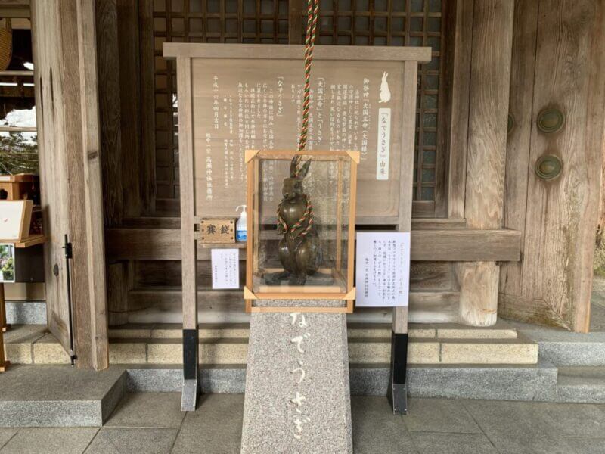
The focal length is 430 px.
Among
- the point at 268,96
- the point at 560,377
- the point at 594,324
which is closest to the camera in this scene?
the point at 268,96

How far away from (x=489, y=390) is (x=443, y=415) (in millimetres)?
584

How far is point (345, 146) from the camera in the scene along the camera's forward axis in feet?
11.0

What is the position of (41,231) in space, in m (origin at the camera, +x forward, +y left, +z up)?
(4.19, 2.54, -0.04)

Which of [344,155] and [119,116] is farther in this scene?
[119,116]

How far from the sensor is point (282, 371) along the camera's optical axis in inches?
110

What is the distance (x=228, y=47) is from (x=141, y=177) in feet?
5.40

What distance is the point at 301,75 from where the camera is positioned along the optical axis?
3.29 metres

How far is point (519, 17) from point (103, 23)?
13.7ft

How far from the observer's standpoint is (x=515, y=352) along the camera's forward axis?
3.93 metres

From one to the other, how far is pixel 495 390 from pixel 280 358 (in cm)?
219

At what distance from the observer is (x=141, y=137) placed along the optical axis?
4.14 metres

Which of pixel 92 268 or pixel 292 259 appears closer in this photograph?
pixel 292 259

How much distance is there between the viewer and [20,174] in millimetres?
4164

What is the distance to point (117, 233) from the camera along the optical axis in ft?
13.0

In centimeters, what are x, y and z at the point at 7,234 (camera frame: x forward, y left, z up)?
(362, 248, -7)

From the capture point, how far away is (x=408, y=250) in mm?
3398

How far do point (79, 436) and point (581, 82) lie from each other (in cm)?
541

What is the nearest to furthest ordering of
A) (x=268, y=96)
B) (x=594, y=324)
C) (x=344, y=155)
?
(x=344, y=155)
(x=268, y=96)
(x=594, y=324)

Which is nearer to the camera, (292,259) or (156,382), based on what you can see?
(292,259)

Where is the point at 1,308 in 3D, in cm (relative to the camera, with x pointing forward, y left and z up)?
(386, 269, -73)

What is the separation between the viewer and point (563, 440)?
324cm

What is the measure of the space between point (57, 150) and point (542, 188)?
4.76 meters
